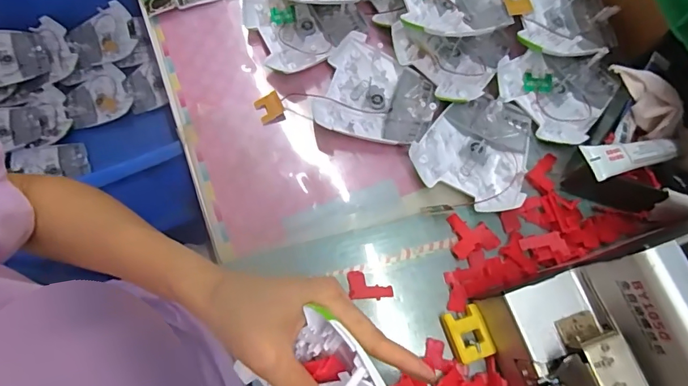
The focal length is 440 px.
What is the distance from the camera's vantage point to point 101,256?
0.294 metres

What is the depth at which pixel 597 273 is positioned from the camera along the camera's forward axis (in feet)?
0.911

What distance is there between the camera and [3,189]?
11.99 inches

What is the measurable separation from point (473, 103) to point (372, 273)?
18.5 centimetres

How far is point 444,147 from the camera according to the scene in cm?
40.6

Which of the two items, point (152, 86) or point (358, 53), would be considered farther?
point (152, 86)

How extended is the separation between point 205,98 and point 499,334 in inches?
13.17

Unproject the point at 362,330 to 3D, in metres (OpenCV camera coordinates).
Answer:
(0.010, 0.077, 0.247)

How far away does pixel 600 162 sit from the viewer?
331mm

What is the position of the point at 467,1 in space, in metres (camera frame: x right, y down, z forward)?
(0.113, -0.176, 0.405)

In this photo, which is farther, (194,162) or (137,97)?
(137,97)

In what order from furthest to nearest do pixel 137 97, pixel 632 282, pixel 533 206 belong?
pixel 137 97, pixel 533 206, pixel 632 282

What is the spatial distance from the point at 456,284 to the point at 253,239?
179 millimetres

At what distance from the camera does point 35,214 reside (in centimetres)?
32.4

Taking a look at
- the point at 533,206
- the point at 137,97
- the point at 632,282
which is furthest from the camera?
the point at 137,97

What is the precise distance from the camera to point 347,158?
411 mm

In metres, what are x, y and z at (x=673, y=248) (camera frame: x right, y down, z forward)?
(0.177, 0.030, 0.237)

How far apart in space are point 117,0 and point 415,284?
68.5 centimetres

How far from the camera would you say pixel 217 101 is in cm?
42.4

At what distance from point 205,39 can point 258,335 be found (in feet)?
1.051

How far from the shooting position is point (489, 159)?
400 mm

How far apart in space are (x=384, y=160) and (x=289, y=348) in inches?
8.44
